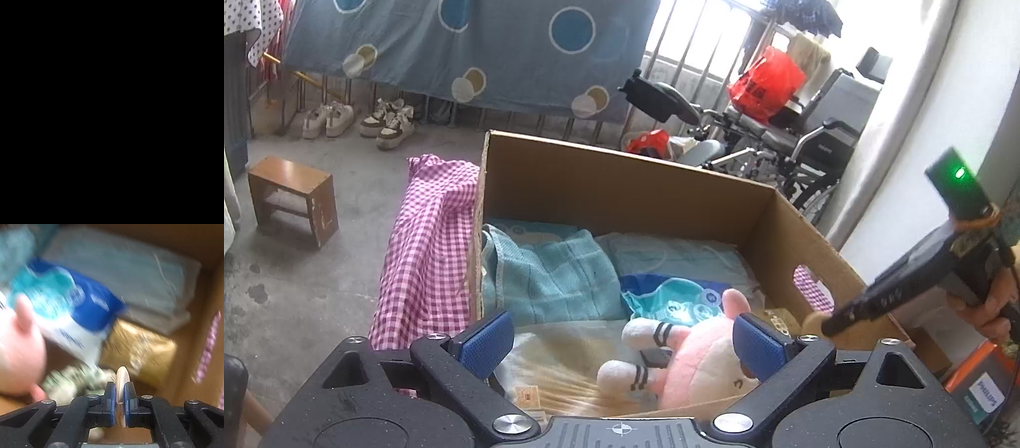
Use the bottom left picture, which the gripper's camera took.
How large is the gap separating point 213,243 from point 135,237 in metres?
0.106

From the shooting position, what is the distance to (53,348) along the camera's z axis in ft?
0.766

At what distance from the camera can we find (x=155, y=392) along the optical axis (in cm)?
22.6

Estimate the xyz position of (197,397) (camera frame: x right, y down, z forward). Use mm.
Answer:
(74, 53, 168)

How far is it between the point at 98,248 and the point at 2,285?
0.457 ft

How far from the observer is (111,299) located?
0.741 ft

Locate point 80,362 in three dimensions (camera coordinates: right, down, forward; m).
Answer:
(-0.035, 0.028, 0.228)

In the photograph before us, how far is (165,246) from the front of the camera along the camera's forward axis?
0.852 feet

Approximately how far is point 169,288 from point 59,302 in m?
0.133

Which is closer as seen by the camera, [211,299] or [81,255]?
[211,299]

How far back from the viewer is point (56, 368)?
237 millimetres

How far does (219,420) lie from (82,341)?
16.4cm

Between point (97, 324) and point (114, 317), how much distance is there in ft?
0.087

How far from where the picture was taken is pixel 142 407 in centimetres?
10.5

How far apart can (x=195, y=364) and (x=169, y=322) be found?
0.065 metres

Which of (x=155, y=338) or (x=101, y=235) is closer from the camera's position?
(x=155, y=338)

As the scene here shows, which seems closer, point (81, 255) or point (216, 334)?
point (216, 334)

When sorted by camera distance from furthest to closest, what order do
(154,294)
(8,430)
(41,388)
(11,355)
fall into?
(154,294) → (41,388) → (11,355) → (8,430)

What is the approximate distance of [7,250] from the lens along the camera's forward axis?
250 mm

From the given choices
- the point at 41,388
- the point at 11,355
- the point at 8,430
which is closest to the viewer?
the point at 8,430

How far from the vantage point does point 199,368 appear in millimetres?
193

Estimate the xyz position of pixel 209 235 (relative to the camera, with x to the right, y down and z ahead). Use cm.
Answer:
(11.4, -11.9, 20.9)

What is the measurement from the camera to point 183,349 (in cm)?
24.2
